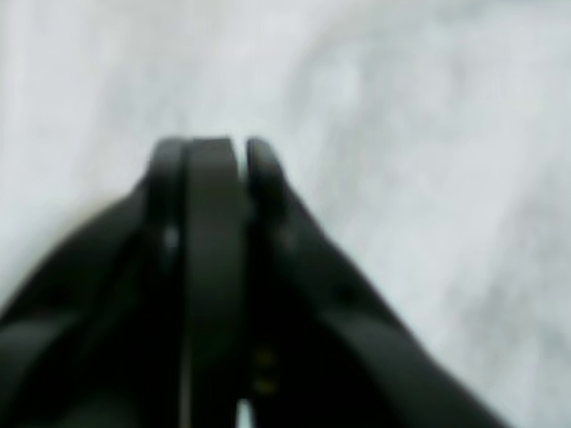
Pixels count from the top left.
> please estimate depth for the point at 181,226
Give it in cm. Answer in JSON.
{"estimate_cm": 10.2}
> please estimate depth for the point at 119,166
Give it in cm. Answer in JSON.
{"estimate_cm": 15.5}
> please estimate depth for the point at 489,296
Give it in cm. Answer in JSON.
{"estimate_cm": 15.3}
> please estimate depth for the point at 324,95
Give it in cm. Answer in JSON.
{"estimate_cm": 15.8}
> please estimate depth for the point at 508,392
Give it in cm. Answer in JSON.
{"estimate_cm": 15.1}
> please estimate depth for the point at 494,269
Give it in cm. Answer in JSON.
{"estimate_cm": 15.4}
